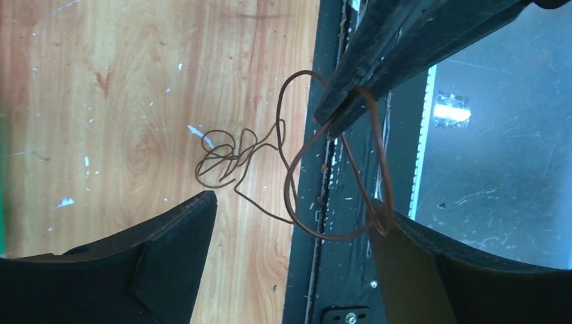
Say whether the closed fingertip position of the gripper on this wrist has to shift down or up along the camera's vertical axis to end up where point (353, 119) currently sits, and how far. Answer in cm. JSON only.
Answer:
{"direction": "up", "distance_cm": 3.2}

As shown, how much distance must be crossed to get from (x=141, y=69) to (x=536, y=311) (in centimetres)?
31.5

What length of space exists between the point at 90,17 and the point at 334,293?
393 millimetres

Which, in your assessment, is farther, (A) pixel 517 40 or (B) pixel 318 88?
(A) pixel 517 40

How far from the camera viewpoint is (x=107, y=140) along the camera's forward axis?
27.4 centimetres

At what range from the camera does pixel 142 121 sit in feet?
0.923

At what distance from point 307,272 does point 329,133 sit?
29.3 cm

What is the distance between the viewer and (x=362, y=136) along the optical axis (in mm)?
354

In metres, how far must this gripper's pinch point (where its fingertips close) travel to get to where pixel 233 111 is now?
0.184

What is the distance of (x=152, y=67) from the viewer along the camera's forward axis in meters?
0.279

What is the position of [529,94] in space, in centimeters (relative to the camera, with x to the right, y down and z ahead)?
(35.3, -10.5, 42.6)

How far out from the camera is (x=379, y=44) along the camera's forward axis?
0.238 ft

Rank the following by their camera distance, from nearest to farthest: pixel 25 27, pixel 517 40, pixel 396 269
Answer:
pixel 396 269
pixel 25 27
pixel 517 40

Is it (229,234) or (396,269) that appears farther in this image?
(229,234)

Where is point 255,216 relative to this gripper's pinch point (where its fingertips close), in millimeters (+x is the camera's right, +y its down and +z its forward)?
(-38, 38, 175)

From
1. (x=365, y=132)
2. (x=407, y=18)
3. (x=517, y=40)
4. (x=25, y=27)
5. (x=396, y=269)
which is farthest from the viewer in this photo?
(x=517, y=40)

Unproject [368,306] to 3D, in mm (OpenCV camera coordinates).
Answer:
(101, 183, 377)

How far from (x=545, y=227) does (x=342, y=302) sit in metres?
0.363

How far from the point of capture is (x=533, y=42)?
1.374ft

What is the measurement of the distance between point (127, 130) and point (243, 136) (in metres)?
0.112

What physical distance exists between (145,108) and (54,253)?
0.160 meters

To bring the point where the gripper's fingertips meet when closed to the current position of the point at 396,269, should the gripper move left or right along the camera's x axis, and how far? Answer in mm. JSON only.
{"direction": "right", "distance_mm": 39}

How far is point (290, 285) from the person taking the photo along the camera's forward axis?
35.0 centimetres

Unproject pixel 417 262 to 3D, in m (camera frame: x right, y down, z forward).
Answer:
(0.038, 0.029, 0.087)

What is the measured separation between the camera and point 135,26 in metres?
0.272

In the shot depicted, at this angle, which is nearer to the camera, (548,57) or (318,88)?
(318,88)

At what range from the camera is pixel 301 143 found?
332mm
